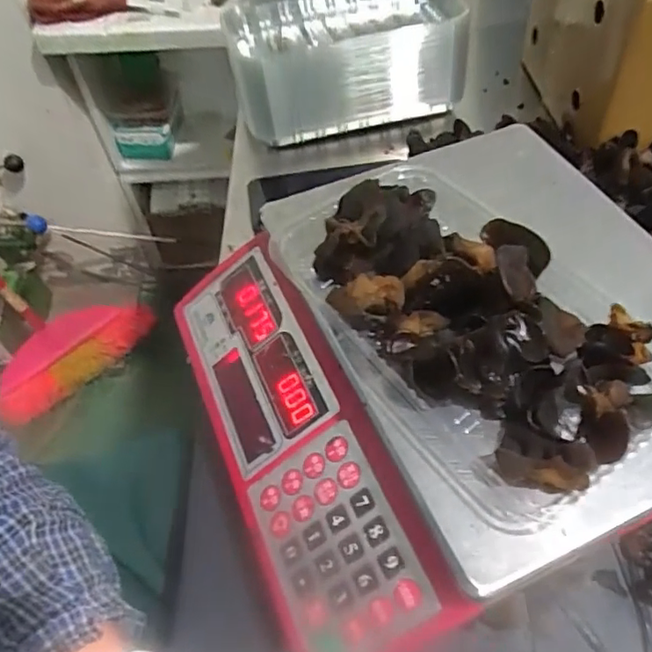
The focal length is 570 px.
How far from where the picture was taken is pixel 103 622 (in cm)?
30.3

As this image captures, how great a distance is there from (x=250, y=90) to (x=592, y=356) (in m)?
0.450

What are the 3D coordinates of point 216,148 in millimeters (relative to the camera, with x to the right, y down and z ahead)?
(-234, -385, 1323)

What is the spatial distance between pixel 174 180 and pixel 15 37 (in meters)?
0.370

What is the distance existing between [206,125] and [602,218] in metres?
1.114

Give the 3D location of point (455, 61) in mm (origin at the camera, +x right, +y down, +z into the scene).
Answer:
(125, -250, 553)

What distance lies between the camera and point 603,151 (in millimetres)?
507

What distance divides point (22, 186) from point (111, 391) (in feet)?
1.612

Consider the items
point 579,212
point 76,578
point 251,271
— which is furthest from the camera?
point 251,271

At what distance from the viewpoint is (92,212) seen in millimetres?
1438

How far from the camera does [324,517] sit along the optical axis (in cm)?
31.3

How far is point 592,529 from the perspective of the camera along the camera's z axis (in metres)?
0.246

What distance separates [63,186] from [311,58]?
1.038 meters

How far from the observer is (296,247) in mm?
376

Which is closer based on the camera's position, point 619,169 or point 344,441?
point 344,441

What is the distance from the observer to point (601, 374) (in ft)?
0.923

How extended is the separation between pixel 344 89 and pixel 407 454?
417 millimetres

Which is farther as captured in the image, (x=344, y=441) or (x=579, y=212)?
(x=579, y=212)

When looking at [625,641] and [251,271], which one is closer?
[625,641]

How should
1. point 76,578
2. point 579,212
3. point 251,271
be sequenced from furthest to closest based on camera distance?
1. point 251,271
2. point 579,212
3. point 76,578

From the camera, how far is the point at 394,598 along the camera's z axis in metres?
0.275

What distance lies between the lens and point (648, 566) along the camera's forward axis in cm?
32.6

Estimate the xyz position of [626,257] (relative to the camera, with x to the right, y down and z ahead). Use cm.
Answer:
(18.9, -4.3, 34.5)
